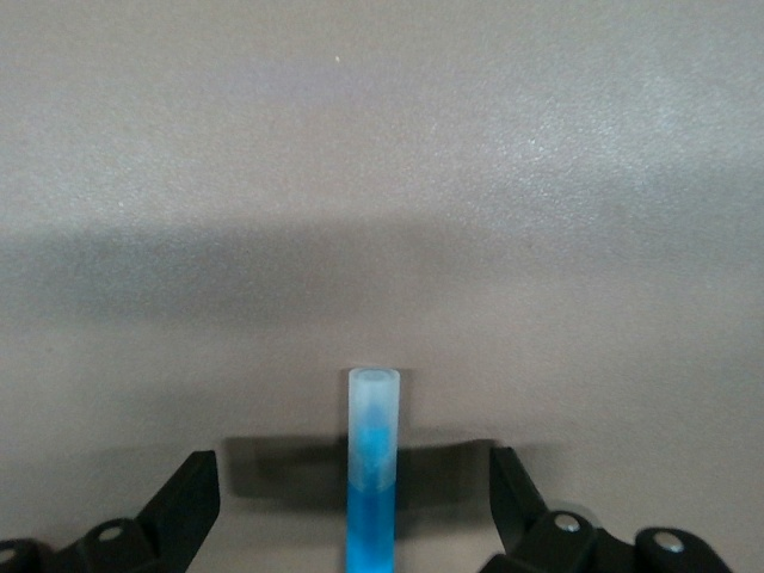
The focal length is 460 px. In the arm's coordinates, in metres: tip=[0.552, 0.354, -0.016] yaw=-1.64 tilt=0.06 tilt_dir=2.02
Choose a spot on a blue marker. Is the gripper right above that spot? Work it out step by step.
Blue marker: at (375, 387)
Where the gripper would land: (354, 456)
Offset right in the picture ≈ 0.009 m
Offset up in the picture ≈ 0.032 m
Picture right, in the arm's axes = (cos(yaw), sin(yaw)) = (cos(-1.64), sin(-1.64)) = (-0.069, -0.998)
Picture up, in the arm's axes = (-sin(yaw), cos(yaw)) = (0.998, -0.069)
Move = offset right × picture right + offset up × picture up = 0.009 × (-0.069, -0.998) + 0.032 × (0.998, -0.069) = (0.031, -0.011) m
Target = tip + move = (0.552, 0.354) + (0.031, -0.011) = (0.583, 0.343) m
Distance to move = √(0.031² + (-0.011)²) = 0.033 m
Lined up (within 0.02 m)? 0.033 ≥ 0.02, so no
